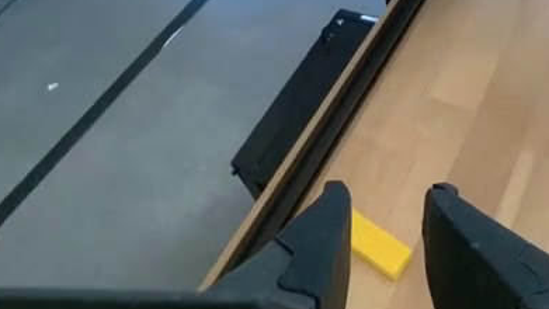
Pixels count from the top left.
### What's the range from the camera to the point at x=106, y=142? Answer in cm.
163.7 centimetres or so.

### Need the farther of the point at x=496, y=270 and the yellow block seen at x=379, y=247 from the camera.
The yellow block seen at x=379, y=247 is the more distant one.

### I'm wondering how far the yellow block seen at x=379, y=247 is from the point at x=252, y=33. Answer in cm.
Straight line: 154.7 centimetres.

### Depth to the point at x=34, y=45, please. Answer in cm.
205.2 centimetres.

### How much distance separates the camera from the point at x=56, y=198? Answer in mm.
The camera is 1549 millimetres from the point at x=56, y=198.

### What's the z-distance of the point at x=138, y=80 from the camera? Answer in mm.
I'd estimate 1777 millimetres.

